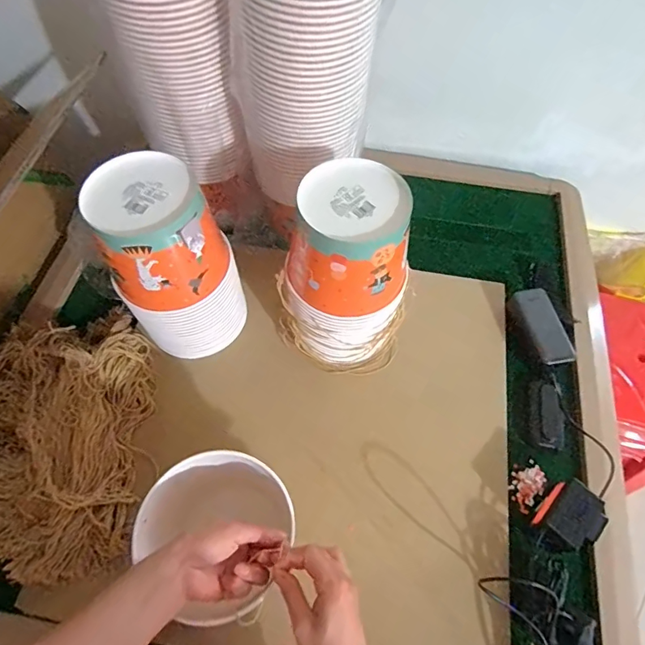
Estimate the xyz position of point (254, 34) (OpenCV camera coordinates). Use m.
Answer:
(-0.073, -0.311, 0.487)

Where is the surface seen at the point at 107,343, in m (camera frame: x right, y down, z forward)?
(-0.323, 0.031, 0.675)

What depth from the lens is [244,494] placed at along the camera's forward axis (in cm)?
59.8

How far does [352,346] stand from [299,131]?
29.9cm

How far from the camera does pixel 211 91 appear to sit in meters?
0.607

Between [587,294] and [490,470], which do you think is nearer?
[490,470]

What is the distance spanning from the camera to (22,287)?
2.569 feet

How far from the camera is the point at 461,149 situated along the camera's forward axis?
3.110 feet

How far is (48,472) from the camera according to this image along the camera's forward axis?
1.853ft

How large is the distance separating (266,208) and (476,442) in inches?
19.55

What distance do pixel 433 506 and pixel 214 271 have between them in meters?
0.428

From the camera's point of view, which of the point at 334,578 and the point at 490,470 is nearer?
the point at 334,578

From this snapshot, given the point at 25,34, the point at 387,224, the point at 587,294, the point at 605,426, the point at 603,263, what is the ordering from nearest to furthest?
the point at 387,224 → the point at 605,426 → the point at 587,294 → the point at 25,34 → the point at 603,263

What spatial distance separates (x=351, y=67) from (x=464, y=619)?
2.233 feet

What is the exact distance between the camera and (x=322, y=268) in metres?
0.520

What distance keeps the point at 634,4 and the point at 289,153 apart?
0.652m

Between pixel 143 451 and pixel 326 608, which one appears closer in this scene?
pixel 326 608

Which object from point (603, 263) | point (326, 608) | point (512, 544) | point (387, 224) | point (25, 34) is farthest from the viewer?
point (603, 263)

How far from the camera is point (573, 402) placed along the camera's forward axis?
0.669 metres

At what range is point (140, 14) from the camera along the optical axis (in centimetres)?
51.3

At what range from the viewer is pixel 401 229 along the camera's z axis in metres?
0.503

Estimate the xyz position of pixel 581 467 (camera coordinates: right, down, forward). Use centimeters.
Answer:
(35.8, 20.0, 62.3)

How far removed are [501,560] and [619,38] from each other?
0.872 m
